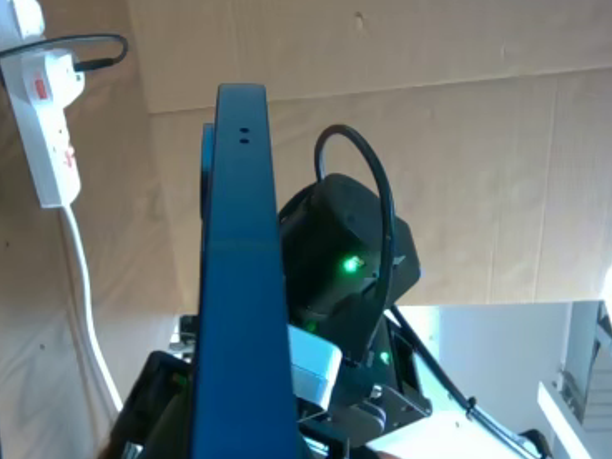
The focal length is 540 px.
In this picture, how far from the camera is point 245,355 in m? Answer: 0.074 m
Please determine how far apart point 346,323 and point 183,127 are. [m] Answer: 0.732 m
Length of the straight line joining point 586,7 and point 260,203 in m? Answer: 0.929 m
Distance of point 183,127 from the lens in m? Answer: 0.941 m
Nearer to camera: point 421,300, or point 260,203? Answer: Point 260,203
